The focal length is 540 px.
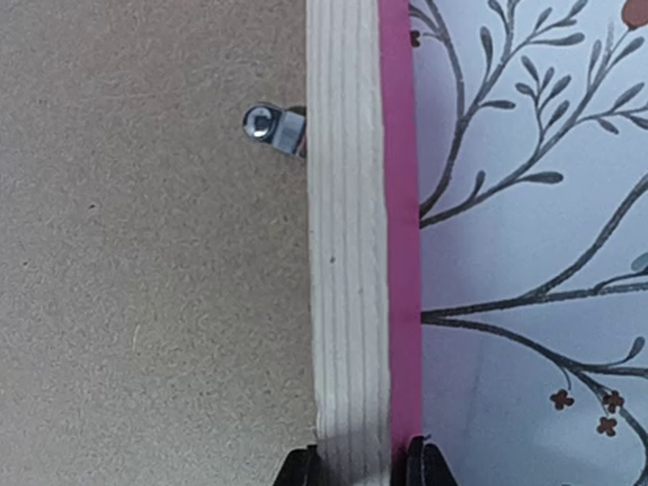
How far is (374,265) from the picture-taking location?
3.53 inches

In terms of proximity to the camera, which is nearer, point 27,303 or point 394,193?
point 394,193

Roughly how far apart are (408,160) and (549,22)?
0.04 meters

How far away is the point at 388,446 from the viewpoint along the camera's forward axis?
3.48 inches

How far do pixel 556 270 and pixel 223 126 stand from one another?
2.97 inches

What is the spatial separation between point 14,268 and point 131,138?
0.208 feet

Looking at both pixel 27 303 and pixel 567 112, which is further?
pixel 27 303

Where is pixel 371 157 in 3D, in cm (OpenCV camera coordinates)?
(0.8, -1.4, 9.0)

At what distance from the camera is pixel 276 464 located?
110 millimetres

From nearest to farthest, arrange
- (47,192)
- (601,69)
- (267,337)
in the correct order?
(601,69) → (267,337) → (47,192)

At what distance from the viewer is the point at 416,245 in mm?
102

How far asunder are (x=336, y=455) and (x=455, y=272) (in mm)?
41

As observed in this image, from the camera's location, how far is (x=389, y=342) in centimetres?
9.0

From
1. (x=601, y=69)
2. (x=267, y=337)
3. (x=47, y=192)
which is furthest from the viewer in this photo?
(x=47, y=192)

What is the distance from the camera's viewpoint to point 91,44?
0.442 ft

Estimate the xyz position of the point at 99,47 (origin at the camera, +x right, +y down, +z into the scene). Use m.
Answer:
(-0.063, -0.053, 0.133)

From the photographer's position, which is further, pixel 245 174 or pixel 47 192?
pixel 47 192

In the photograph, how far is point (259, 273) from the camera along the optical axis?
11.2 cm

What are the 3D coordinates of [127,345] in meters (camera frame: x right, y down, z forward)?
(-0.049, 0.026, 0.127)

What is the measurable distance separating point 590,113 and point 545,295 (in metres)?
0.04

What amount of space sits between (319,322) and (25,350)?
109mm

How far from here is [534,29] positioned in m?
0.09

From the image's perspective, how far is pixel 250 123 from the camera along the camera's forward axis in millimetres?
109
